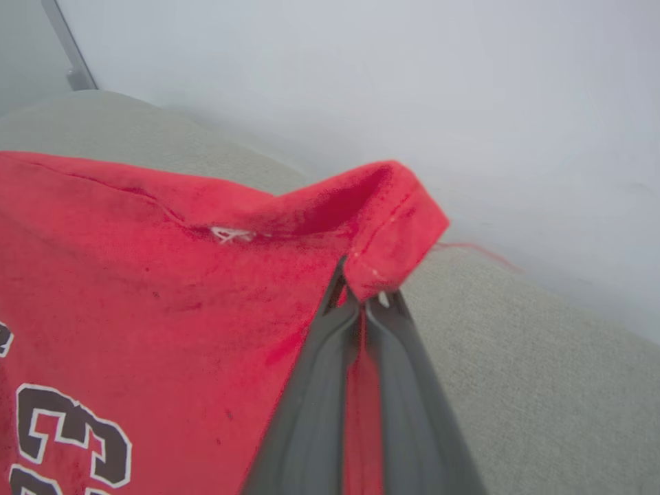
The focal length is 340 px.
[request] Depth of the grey metal bar at (69, 47) from the viewer, in millimetres? No need to be exact. Number only.
[reply] 889
[request] distance from camera to pixel (523, 324), in millimetres? No need to be exact. Number only.
[reply] 318
[request] Is pixel (508, 66) at less than 200 millimetres from the camera?
[reply] nope
[request] Pixel (650, 343) vs pixel (369, 101): is the first one nearer the camera?
[reply] yep
[request] Please report the distance between the lens and pixel (448, 144). Report lengths in millimetres. No need to be exact. Number only.
[reply] 475
[request] what is distance of pixel (237, 146) to the camera
Report lengths in millimetres. No need to be exact. Number only.
[reply] 501
